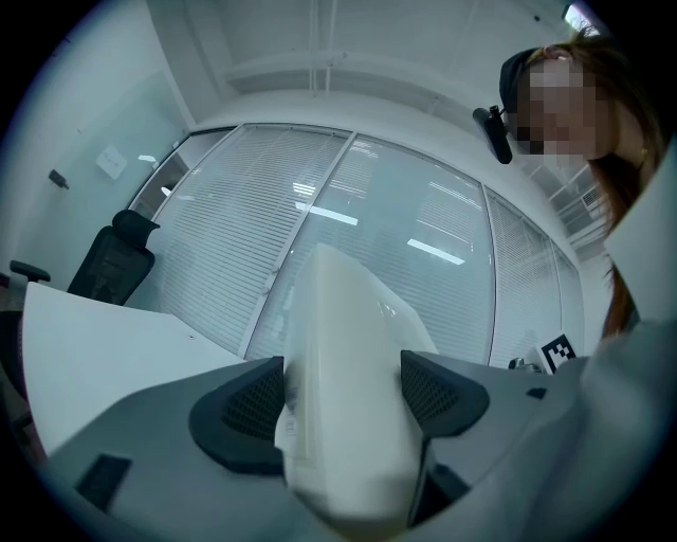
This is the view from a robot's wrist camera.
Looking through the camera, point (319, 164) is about 0.857 m away.
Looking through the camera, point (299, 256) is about 0.661 m away.
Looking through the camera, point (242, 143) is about 0.928 m away.
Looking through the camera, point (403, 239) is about 0.708 m away.
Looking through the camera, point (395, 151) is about 0.932 m away.
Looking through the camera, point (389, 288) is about 0.636 m away.
